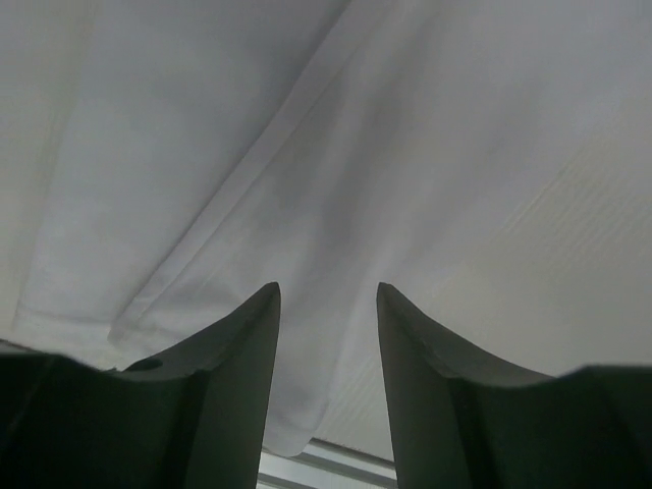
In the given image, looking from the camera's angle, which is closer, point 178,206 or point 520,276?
point 178,206

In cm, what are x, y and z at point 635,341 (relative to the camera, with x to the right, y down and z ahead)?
(17.5, 5.7, 23.3)

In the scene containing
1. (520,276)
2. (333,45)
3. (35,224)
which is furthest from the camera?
(520,276)

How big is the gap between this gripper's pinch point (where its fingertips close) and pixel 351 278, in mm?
54

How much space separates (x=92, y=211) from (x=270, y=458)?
0.18 meters

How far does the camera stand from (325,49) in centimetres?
15.7

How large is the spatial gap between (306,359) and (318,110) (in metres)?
0.13

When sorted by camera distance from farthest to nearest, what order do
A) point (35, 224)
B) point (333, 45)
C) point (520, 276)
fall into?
point (520, 276) → point (35, 224) → point (333, 45)

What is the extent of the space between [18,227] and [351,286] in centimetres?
16.0

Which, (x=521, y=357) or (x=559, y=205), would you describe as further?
(x=521, y=357)

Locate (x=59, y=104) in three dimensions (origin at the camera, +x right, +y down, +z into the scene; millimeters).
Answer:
(-112, -57, 159)

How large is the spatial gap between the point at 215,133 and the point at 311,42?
54 millimetres

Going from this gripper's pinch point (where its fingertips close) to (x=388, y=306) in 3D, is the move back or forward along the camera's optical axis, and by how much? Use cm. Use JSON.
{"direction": "back", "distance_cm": 2.7}

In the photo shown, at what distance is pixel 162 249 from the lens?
0.19 metres

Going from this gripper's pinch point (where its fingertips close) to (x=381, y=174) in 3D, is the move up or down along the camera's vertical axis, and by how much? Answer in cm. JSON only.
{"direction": "up", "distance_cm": 4.9}

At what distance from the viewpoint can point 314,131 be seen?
0.558 ft

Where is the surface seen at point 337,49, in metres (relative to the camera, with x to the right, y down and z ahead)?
(0.001, -0.077, 0.157)

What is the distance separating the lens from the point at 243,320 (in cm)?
10.4

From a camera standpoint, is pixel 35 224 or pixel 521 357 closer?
pixel 35 224

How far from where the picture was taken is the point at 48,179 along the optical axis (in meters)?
0.17

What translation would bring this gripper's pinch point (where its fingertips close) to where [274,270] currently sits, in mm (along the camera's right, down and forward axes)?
(-29, -5, 48)

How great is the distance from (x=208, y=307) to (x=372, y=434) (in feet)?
0.45

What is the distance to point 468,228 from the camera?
0.20m

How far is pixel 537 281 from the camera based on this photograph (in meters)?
0.21

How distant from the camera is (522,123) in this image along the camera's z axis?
0.17m

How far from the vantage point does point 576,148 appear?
18.1cm

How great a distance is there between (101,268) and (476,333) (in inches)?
7.65
